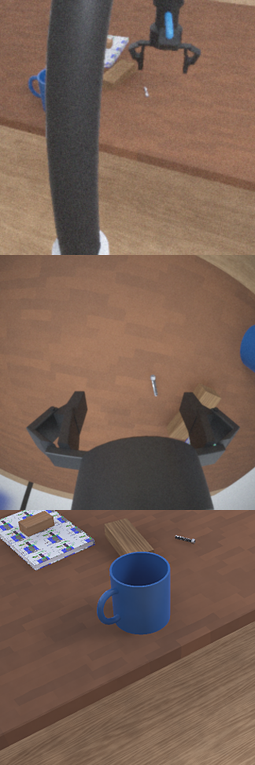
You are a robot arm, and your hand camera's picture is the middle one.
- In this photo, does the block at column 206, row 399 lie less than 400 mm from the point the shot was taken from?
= Yes
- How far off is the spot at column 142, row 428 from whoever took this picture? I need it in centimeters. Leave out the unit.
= 30.4
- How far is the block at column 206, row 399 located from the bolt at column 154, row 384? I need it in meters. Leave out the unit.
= 0.099
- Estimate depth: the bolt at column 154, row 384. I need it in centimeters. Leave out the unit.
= 23.9
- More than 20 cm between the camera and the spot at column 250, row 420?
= Yes
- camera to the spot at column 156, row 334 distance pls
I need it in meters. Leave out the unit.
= 0.204
